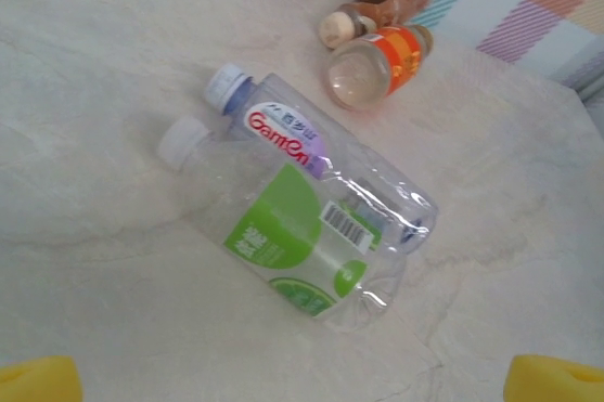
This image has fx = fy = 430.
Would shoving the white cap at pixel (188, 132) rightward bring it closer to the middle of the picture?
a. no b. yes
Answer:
b
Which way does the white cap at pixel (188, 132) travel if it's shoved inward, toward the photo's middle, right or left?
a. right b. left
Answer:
a
